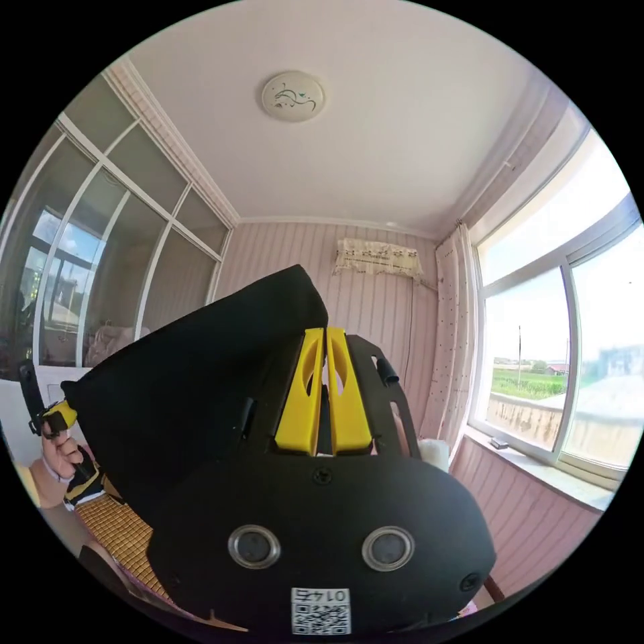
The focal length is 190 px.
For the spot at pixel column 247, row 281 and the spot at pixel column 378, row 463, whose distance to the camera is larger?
The spot at pixel column 247, row 281
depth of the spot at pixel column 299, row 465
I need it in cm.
4.7 cm
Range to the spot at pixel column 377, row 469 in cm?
4.5 cm
